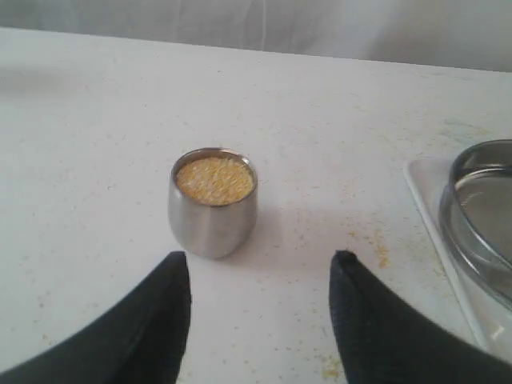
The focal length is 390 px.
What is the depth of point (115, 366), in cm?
6.3
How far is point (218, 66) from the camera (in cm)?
59.3
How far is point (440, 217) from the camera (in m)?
0.397
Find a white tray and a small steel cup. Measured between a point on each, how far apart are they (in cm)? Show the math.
White tray: at (490, 320), depth: about 32.5 cm
Small steel cup: at (210, 231), depth: about 29.2 cm
Offset in the image plane: about 23.8 cm
Depth offset = 32.5 - 29.2 = 3.3 cm
Total distance = sqrt(offset in the image plane^2 + depth offset^2) = sqrt(23.8^2 + 3.3^2) = 24.0 cm
